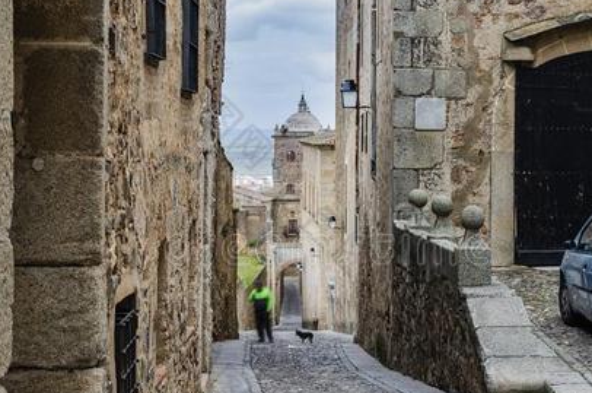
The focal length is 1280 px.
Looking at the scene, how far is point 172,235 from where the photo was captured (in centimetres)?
973

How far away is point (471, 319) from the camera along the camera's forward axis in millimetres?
10785

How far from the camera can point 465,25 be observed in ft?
52.7

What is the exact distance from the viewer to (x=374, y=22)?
62.1ft

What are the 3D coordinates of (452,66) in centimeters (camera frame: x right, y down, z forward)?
(196, -162, 1599)

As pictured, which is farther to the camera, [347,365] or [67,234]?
[347,365]

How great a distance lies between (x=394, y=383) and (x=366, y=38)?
8238 millimetres

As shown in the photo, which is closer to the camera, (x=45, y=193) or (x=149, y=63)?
(x=45, y=193)

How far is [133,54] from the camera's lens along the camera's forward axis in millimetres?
7158

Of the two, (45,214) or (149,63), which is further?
(149,63)

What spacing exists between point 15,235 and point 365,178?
14915 millimetres

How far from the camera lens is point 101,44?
580 cm

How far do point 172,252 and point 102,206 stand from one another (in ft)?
13.1

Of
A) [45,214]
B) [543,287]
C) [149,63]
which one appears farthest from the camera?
[543,287]

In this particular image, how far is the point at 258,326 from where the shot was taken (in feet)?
91.1

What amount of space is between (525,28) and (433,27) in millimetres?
1202

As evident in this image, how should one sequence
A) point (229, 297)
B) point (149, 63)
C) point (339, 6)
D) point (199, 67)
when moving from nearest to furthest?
point (149, 63), point (199, 67), point (229, 297), point (339, 6)

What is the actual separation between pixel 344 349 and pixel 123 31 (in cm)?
1425

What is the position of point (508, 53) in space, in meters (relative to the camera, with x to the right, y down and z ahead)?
(2.67, -1.80, 16.09)

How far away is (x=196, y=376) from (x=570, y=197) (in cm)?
660

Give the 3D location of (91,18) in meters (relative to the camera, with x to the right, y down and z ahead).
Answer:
(-0.92, -0.80, 5.81)

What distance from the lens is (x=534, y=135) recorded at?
53.3 ft

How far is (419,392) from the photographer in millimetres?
12289
